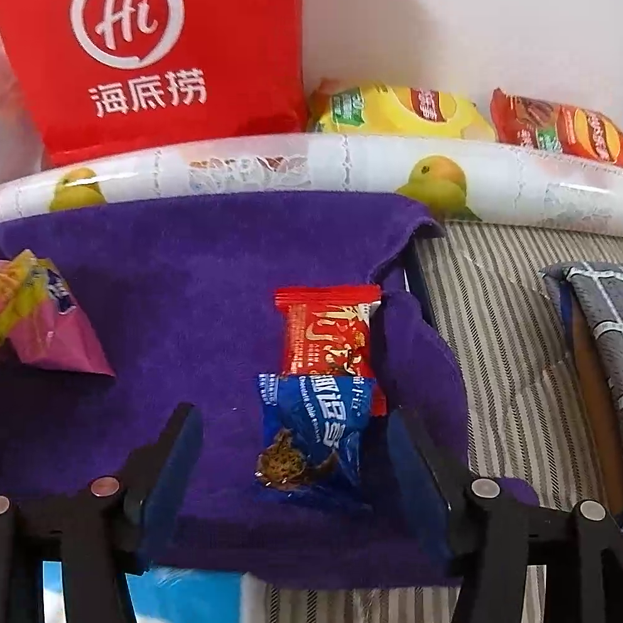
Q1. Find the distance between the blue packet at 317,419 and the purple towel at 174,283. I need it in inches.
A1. 5.2 in

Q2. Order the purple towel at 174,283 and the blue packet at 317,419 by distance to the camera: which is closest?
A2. the blue packet

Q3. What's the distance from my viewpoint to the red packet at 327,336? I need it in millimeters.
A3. 182 mm

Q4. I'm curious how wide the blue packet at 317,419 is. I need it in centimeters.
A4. 4.2 cm

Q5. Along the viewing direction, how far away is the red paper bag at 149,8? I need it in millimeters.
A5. 178 mm

